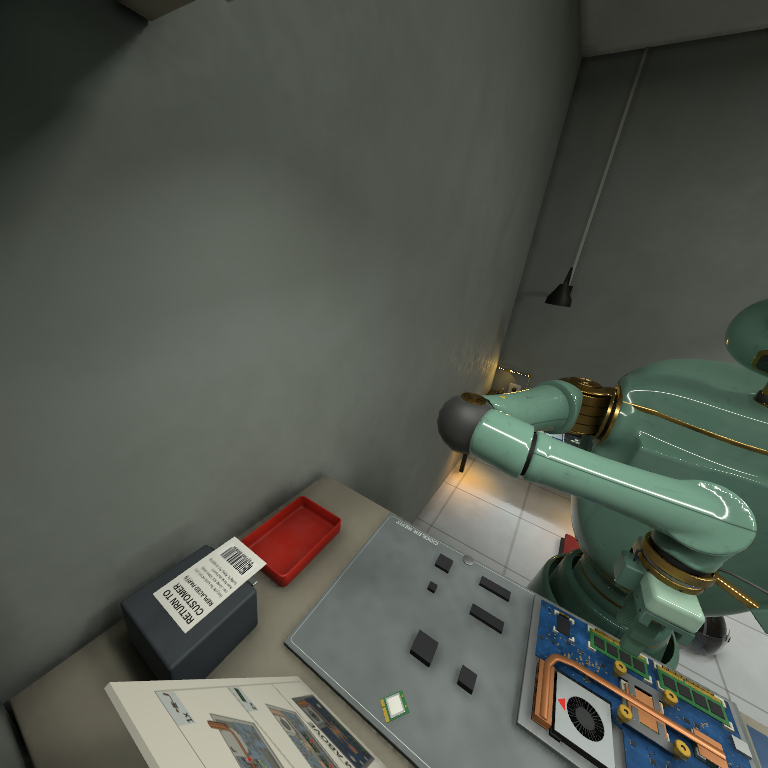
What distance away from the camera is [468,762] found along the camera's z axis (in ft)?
1.124

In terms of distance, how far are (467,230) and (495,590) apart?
3.487ft

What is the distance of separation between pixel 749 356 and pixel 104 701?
951 mm

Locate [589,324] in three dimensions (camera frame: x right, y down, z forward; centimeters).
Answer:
(136.5, -39.5, 206.3)

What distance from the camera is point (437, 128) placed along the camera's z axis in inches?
29.30

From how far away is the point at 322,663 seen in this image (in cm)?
40.8

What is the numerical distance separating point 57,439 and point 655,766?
74.2 centimetres

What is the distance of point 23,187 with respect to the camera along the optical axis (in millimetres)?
256

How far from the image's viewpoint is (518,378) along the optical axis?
2390 mm

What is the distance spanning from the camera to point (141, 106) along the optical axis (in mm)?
301

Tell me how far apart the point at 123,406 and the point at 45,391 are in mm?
68

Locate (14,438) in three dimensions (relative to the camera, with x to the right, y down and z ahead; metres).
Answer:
(-0.352, 0.052, 0.296)

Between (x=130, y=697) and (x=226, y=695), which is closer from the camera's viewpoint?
(x=130, y=697)

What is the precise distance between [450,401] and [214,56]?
1.636 feet

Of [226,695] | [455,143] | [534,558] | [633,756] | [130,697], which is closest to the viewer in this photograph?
[130,697]

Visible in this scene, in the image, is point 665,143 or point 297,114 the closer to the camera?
point 297,114

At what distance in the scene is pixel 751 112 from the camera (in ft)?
4.935

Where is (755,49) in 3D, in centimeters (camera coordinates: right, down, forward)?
(173.8, -156.5, 145.3)

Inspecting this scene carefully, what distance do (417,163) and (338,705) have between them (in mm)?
972

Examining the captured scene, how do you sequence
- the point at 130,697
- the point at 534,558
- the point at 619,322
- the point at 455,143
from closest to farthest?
1. the point at 130,697
2. the point at 455,143
3. the point at 534,558
4. the point at 619,322

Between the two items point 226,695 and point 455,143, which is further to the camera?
point 455,143

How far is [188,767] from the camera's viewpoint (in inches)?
6.41

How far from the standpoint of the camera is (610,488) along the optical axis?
1.216ft
